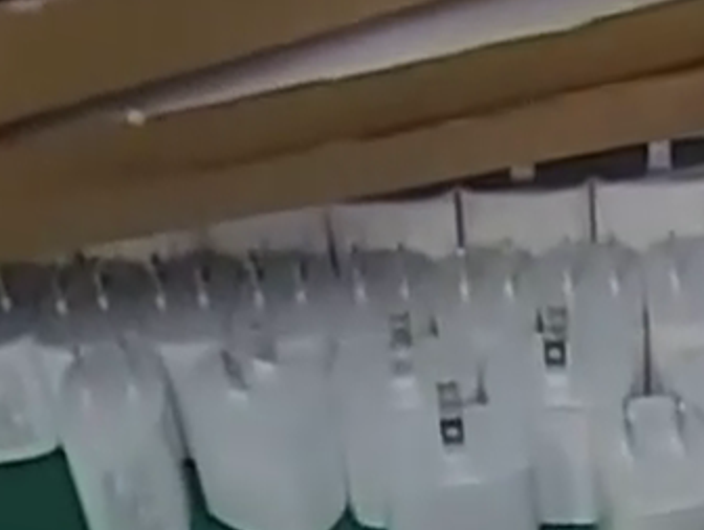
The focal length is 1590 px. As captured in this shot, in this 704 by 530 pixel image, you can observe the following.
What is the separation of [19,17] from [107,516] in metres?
0.146

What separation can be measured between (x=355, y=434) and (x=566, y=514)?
6.8cm

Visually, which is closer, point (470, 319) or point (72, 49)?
point (72, 49)

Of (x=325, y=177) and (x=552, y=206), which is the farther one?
(x=552, y=206)

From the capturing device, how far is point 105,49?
40.4 cm

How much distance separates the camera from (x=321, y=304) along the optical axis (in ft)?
1.530

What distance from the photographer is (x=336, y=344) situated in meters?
0.451

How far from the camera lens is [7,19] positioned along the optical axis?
1.271 ft

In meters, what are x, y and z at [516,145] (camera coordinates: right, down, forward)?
(0.045, -0.032, 0.431)

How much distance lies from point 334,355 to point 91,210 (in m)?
0.080

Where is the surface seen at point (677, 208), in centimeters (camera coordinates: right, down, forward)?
(9.9, -1.7, 48.2)

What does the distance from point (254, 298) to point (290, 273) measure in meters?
0.014

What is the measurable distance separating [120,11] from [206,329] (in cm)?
10.8

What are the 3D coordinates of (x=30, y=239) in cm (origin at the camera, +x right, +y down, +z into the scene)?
(-8.6, -0.7, 42.5)

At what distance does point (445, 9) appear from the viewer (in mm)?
436

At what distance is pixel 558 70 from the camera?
0.418 m

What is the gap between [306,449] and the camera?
43.3 cm

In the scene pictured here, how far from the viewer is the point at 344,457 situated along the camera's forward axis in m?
0.430

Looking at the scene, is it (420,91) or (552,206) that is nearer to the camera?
(420,91)

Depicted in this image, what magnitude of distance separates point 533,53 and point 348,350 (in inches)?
3.89

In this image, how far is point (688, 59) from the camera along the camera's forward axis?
42.4 centimetres
